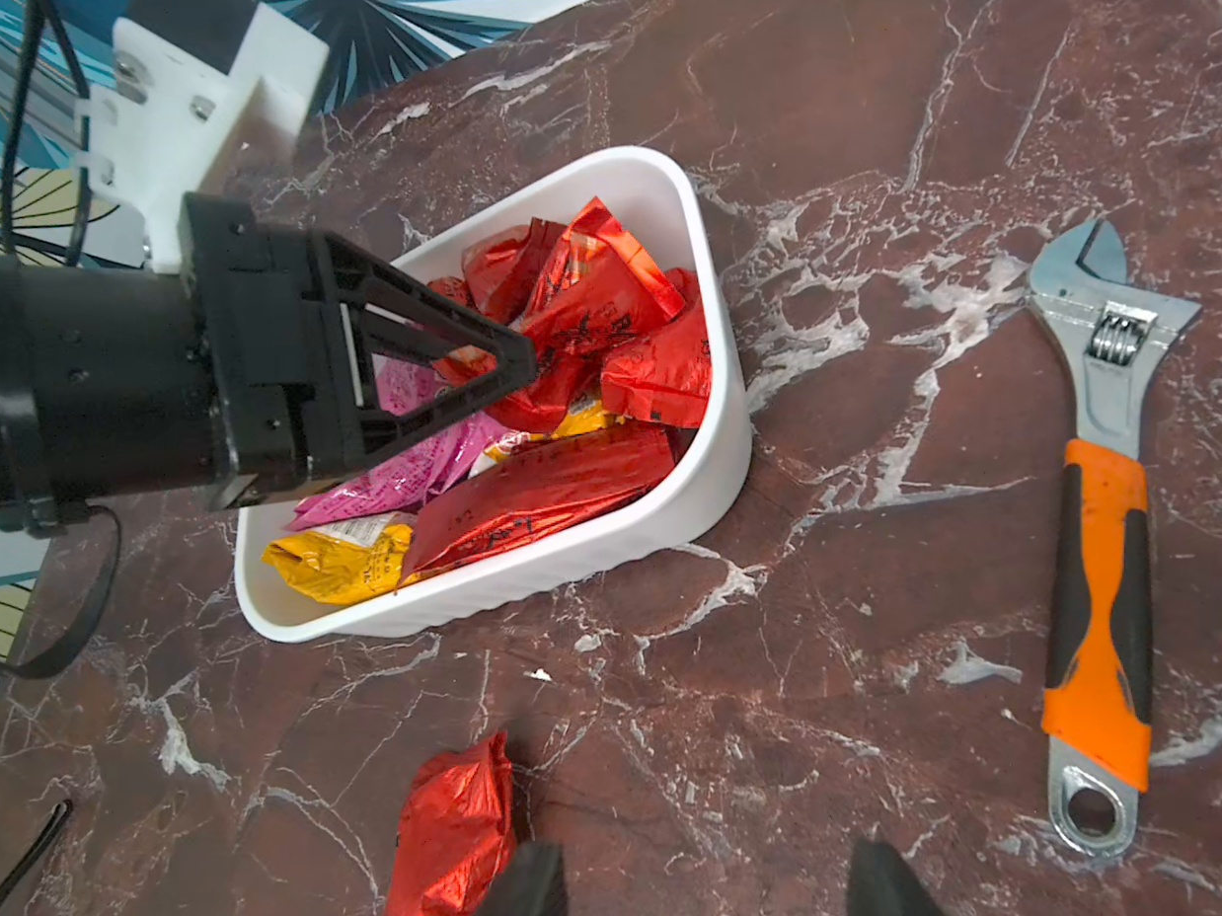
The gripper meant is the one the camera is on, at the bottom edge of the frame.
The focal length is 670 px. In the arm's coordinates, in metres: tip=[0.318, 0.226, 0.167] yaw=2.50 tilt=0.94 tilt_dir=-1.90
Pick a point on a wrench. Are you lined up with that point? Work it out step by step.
Wrench: at (1096, 571)
Spot straight below the gripper: (882, 839)
Error right in the image ≈ 0.077 m
Error up in the image ≈ 0.074 m
Image right, in the arm's axes = (cos(yaw), sin(yaw)) = (cos(2.50), sin(2.50)) = (-0.801, 0.598)
Image up, in the arm's axes = (-sin(yaw), cos(yaw)) = (-0.598, -0.801)
Move = error right · image right + error up · image up = 0.077 · (-0.801, 0.598) + 0.074 · (-0.598, -0.801) = (-0.106, -0.013) m
Target = tip + move = (0.318, 0.226) + (-0.106, -0.013) = (0.212, 0.213) m
Length of the move = √((-0.106)² + (-0.013)²) = 0.107 m
Lined up (within 0.02 m)? 0.107 ≥ 0.02, so no
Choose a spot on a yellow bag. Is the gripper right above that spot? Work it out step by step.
Yellow bag: at (340, 558)
Spot straight below the gripper: (882, 839)
Error right in the image ≈ -0.220 m
Error up in the image ≈ 0.104 m
Image right, in the arm's axes = (cos(yaw), sin(yaw)) = (cos(2.50), sin(2.50)) = (-0.801, 0.598)
Image up, in the arm's axes = (-sin(yaw), cos(yaw)) = (-0.598, -0.801)
Move = error right · image right + error up · image up = -0.220 · (-0.801, 0.598) + 0.104 · (-0.598, -0.801) = (0.114, -0.215) m
Target = tip + move = (0.318, 0.226) + (0.114, -0.215) = (0.432, 0.011) m
Length of the move = √(0.114² + (-0.215)²) = 0.243 m
Lined up (within 0.02 m)? 0.243 ≥ 0.02, so no
